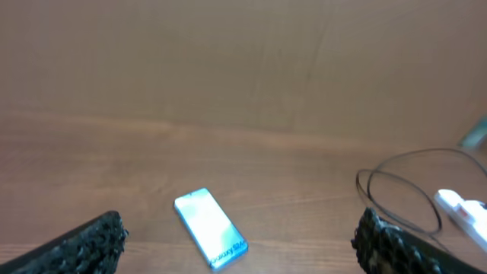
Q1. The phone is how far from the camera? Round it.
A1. roughly 43 centimeters

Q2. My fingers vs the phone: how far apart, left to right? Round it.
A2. left 4 centimeters

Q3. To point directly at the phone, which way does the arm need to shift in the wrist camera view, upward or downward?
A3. down

